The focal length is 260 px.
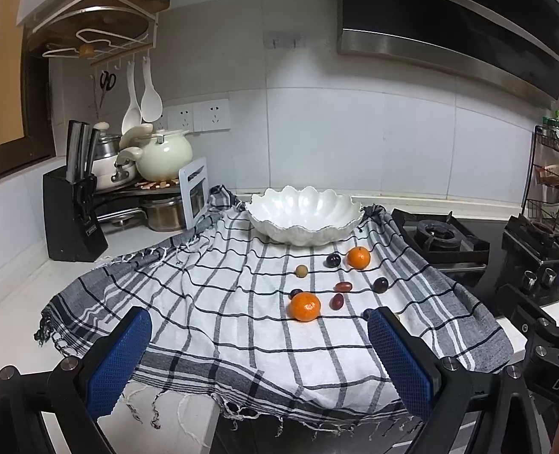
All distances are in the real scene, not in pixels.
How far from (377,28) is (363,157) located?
37.5 centimetres

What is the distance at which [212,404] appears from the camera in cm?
23.7

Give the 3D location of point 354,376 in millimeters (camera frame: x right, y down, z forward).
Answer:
(94, 180, 273)

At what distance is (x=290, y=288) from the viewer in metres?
0.439

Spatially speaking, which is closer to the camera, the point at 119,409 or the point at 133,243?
the point at 119,409

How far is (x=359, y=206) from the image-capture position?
24.40 inches

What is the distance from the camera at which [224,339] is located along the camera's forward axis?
1.089 feet

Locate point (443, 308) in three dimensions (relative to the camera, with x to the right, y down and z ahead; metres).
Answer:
(0.270, 0.130, 0.353)

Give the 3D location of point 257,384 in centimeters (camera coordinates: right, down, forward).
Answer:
(-2.3, 18.3, 26.4)

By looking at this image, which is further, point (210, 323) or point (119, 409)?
point (210, 323)

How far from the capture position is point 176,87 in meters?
0.651

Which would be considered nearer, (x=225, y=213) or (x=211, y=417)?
(x=211, y=417)

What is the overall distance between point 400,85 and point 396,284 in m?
0.560

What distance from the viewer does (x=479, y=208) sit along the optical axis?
2.403ft

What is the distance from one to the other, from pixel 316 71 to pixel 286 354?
0.673 m

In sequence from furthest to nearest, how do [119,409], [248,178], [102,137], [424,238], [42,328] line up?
[248,178], [102,137], [424,238], [42,328], [119,409]

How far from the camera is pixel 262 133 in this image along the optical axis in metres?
0.708

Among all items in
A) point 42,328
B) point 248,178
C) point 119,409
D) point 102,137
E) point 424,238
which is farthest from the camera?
point 248,178

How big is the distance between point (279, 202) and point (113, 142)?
0.502 meters

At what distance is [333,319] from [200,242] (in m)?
0.346

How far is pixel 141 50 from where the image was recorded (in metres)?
0.512

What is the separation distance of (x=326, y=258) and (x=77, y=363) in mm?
465

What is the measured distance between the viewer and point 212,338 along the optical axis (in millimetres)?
333
